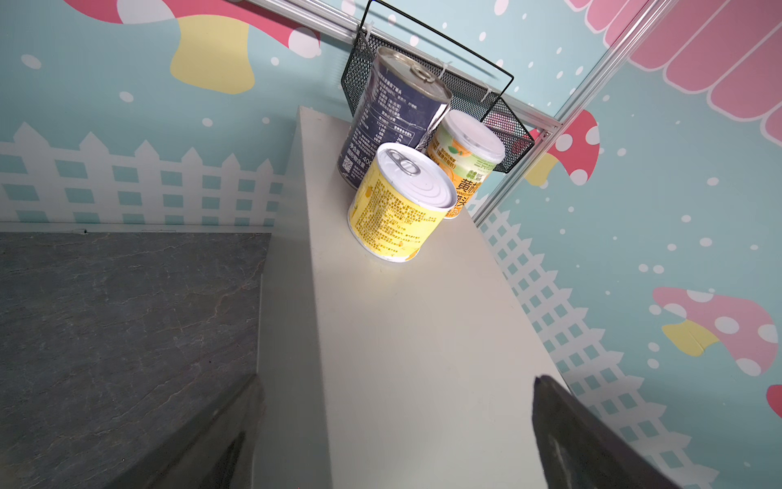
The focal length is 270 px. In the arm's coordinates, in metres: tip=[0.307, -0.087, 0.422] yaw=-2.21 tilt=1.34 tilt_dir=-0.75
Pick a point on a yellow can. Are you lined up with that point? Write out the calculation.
Yellow can: pixel (405, 196)
Spot straight below the gripper: (336, 445)
Gap right in the picture ≈ 0.012 m
Gap up in the picture ≈ 0.125 m
Picture right, in the arm's axes = (cos(yaw), sin(yaw)) = (cos(-2.21), sin(-2.21)) = (-0.597, -0.803)
Picture up, in the arm's axes = (-sin(yaw), cos(yaw)) = (0.803, -0.597)
Move = gap right × picture right + gap up × picture up = 0.012 × (-0.597, -0.803) + 0.125 × (0.803, -0.597) = (0.093, -0.084) m
Goal = tip + move = (0.307, -0.087) + (0.093, -0.084) = (0.400, -0.171) m
Distance to move = √(0.093² + (-0.084)²) = 0.125 m
Lined up (within 0.02 m)? 0.125 ≥ 0.02, so no
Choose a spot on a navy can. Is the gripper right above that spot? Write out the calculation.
Navy can: pixel (403, 107)
Spot straight below the gripper: (336, 445)
Gap right in the picture ≈ -0.003 m
Gap up in the picture ≈ 0.193 m
Picture right, in the arm's axes = (cos(yaw), sin(yaw)) = (cos(-2.21), sin(-2.21)) = (-0.597, -0.803)
Picture up, in the arm's axes = (-sin(yaw), cos(yaw)) = (0.803, -0.597)
Move = gap right × picture right + gap up × picture up = -0.003 × (-0.597, -0.803) + 0.193 × (0.803, -0.597) = (0.157, -0.113) m
Goal = tip + move = (0.307, -0.087) + (0.157, -0.113) = (0.464, -0.200) m
Distance to move = √(0.157² + (-0.113)²) = 0.193 m
Lined up (within 0.02 m)? 0.193 ≥ 0.02, so no
